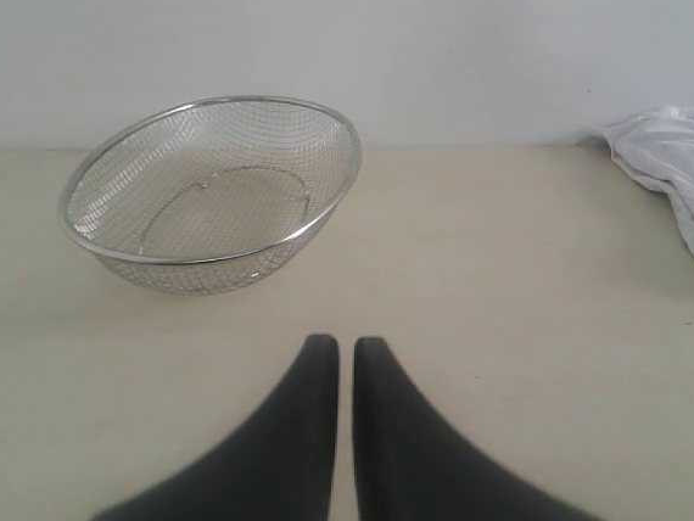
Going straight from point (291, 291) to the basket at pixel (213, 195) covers 18 centimetres.
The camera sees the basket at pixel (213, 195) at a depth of 58 centimetres.
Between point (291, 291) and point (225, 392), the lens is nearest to point (225, 392).
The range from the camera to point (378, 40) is 60 centimetres.
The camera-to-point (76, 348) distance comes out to 40 centimetres.
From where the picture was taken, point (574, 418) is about 36 centimetres away.
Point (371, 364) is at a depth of 11 centimetres.
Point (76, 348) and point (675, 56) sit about 65 centimetres from each other.
